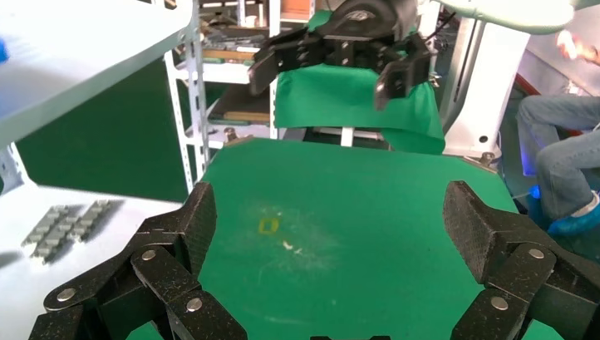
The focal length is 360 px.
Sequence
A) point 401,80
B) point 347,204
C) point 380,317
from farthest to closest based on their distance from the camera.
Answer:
point 347,204 → point 380,317 → point 401,80

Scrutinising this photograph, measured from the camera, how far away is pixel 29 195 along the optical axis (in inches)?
30.49

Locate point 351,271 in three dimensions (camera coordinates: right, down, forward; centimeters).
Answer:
(7.5, 14.6, 51.8)

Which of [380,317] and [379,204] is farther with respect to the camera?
[379,204]

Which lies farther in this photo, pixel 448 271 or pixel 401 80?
pixel 448 271

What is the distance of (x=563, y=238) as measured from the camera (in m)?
1.758

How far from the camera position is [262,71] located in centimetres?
29.8

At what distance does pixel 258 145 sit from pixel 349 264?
35.8 centimetres

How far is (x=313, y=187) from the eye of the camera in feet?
2.202

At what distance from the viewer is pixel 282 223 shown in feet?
1.941

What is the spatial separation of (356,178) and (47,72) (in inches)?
19.98

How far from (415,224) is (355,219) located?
0.334 ft

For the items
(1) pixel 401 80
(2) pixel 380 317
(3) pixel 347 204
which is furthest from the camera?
(3) pixel 347 204

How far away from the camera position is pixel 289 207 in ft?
2.042

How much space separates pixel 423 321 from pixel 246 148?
478 millimetres

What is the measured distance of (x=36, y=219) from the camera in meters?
0.719

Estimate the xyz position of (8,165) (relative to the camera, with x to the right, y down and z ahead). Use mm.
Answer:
(-622, -9, 771)

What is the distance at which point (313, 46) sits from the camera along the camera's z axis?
12.82 inches

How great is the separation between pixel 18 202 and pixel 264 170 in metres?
0.527

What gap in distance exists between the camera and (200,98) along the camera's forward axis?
0.646m

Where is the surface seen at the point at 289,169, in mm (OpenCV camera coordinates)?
(-20, -2, 713)

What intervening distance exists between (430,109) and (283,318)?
1.038 meters
